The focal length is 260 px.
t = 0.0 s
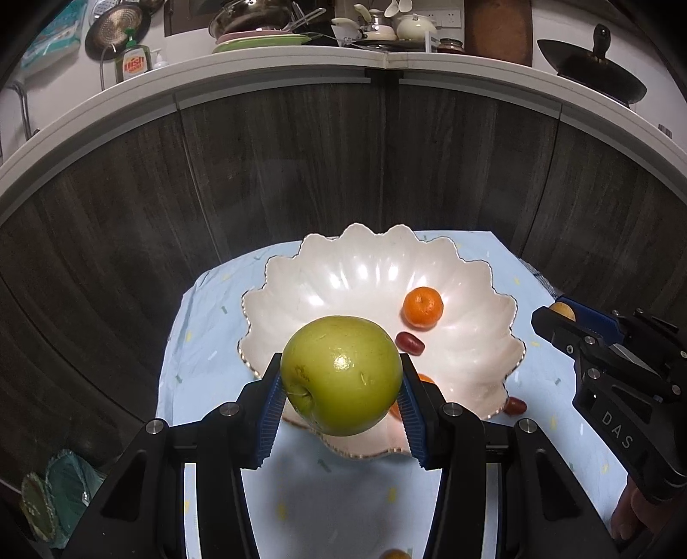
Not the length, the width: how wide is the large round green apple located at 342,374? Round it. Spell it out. four centimetres
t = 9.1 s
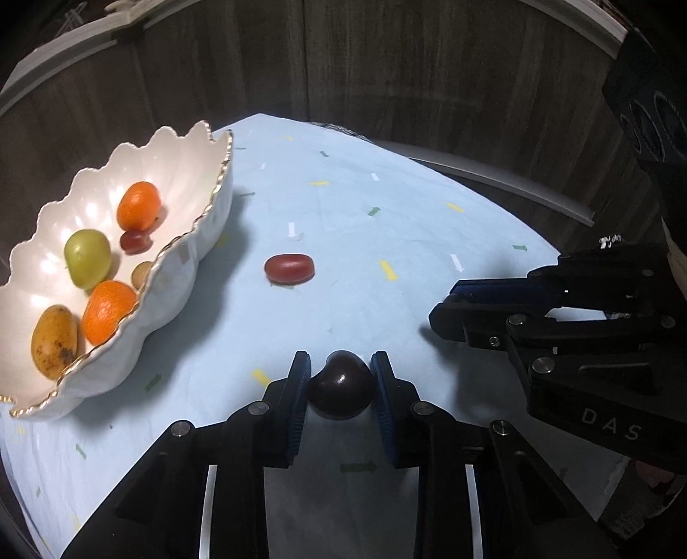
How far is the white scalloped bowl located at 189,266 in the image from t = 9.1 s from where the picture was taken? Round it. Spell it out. eleven centimetres
